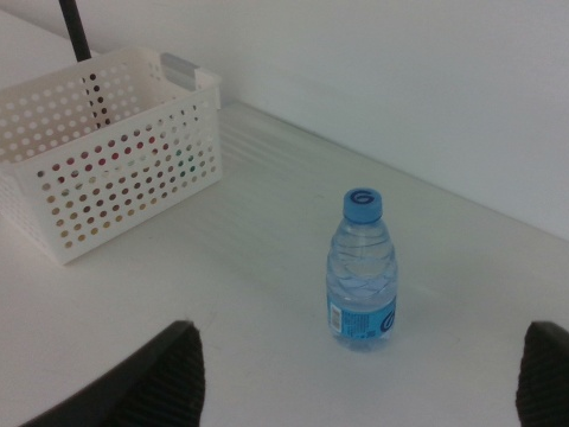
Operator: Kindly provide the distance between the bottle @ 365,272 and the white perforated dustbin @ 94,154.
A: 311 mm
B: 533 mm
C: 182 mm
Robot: A: 311 mm
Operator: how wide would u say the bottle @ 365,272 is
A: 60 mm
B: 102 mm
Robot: A: 60 mm
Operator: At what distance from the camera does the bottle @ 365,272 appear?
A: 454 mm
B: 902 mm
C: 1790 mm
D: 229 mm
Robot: A: 454 mm
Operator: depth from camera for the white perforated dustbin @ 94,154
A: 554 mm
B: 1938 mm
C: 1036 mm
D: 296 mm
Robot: A: 554 mm
